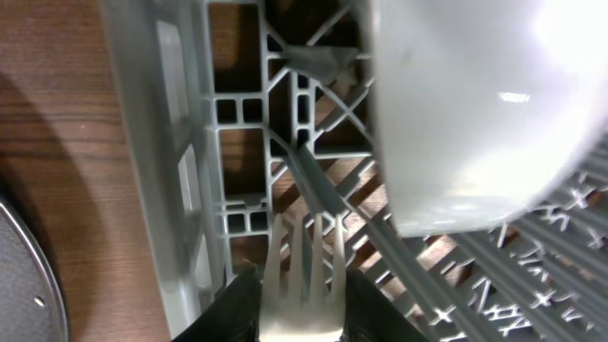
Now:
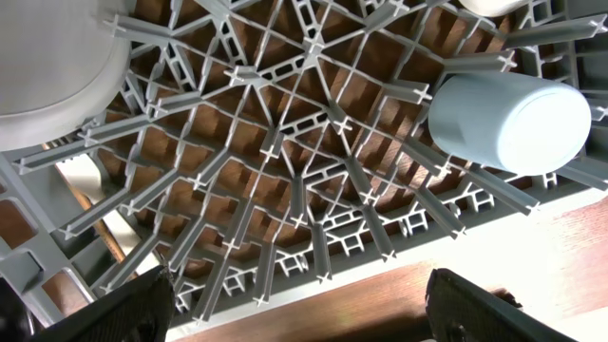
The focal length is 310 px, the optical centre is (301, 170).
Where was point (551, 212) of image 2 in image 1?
out of view
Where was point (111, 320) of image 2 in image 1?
on the gripper
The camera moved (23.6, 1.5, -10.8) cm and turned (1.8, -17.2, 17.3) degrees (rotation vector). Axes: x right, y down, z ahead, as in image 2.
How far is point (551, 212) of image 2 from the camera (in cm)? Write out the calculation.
Match in image 1: out of view, so can't triangulate
Depth by eye ≈ 28.8 cm
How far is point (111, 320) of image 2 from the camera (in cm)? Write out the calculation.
Match in image 1: it moves with the camera, so can't triangulate
Depth by eye ≈ 6.4 cm
